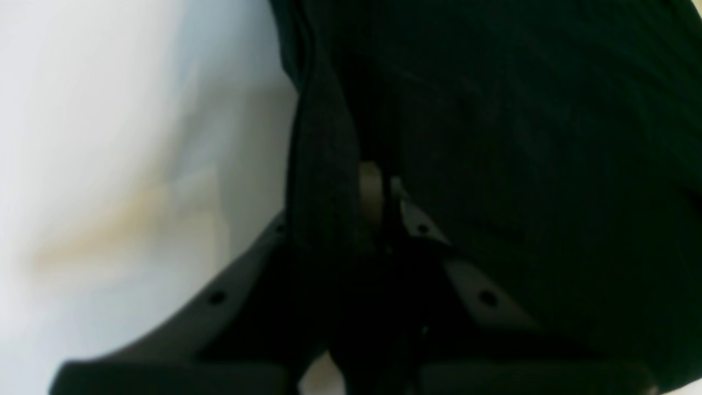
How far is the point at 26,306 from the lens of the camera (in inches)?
3.18

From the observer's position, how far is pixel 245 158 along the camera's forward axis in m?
0.11

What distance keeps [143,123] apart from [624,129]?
0.23 m

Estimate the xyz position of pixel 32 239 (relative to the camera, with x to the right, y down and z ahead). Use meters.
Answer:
(-0.093, 0.011, 0.083)

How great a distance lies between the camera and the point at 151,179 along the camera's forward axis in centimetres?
9.6

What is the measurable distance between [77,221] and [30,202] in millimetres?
13

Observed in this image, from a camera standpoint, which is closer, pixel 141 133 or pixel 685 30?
pixel 141 133

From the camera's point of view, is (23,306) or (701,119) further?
(701,119)

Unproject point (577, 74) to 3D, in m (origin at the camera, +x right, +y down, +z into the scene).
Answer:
(0.120, -0.069, 0.161)

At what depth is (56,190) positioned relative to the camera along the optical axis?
87 mm

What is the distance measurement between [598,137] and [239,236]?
0.19 meters

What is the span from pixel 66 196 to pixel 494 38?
189mm

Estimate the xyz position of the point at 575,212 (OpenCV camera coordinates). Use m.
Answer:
(0.115, 0.006, 0.155)

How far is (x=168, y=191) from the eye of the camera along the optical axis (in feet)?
0.32

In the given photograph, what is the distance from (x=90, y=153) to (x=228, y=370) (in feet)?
0.29

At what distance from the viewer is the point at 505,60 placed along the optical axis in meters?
0.15

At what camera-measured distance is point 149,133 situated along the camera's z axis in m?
0.10

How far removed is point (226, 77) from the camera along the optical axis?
11.1 centimetres

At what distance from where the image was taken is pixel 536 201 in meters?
0.15

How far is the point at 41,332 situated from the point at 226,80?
0.10 meters

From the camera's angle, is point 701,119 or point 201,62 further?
point 701,119
